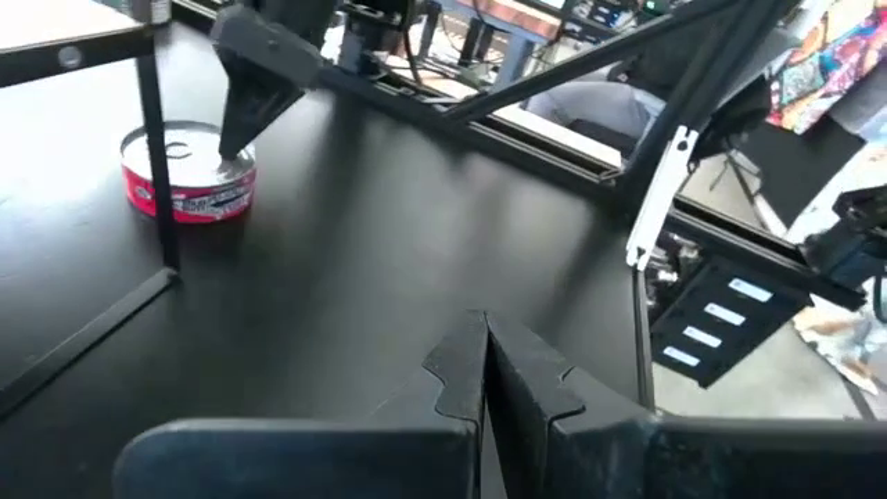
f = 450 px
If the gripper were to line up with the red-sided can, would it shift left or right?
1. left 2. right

1.

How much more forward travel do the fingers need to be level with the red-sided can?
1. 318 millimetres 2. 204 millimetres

2.

